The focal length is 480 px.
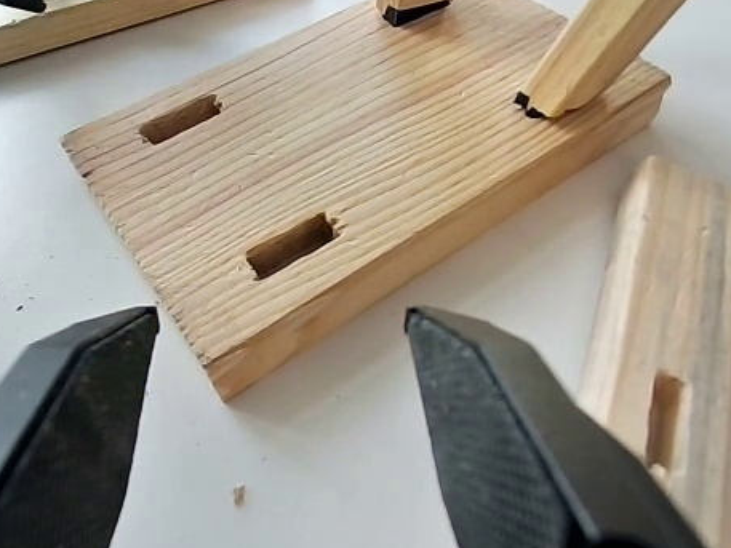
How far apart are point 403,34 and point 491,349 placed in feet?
0.697

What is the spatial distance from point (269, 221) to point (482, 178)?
0.084m

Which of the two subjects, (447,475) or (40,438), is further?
(447,475)

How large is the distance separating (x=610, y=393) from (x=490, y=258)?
0.069 metres

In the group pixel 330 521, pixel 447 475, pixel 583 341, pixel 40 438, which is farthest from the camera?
pixel 583 341

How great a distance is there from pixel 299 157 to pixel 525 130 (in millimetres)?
93

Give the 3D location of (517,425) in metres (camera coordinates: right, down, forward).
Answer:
(0.019, 0.019, 0.064)

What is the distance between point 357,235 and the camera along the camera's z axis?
17.8 centimetres

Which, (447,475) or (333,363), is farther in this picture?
(333,363)

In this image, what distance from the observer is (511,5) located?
263 millimetres

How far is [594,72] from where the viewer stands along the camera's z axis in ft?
0.651

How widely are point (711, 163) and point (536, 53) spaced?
9.2 centimetres

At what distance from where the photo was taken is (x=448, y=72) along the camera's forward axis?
0.231 m

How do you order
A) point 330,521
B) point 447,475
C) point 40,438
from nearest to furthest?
point 40,438
point 447,475
point 330,521

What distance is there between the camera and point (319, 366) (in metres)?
0.175

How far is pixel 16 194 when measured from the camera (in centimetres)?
21.2

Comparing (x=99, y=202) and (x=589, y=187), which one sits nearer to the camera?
(x=99, y=202)

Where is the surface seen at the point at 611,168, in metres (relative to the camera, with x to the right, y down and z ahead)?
(0.109, -0.047, 0.238)

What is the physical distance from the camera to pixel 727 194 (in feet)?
0.676

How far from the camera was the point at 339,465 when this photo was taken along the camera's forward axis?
157 millimetres

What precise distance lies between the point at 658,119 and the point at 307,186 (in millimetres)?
180

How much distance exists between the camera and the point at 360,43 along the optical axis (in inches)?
9.51

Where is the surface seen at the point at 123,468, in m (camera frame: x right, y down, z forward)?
(-0.043, 0.035, 0.080)
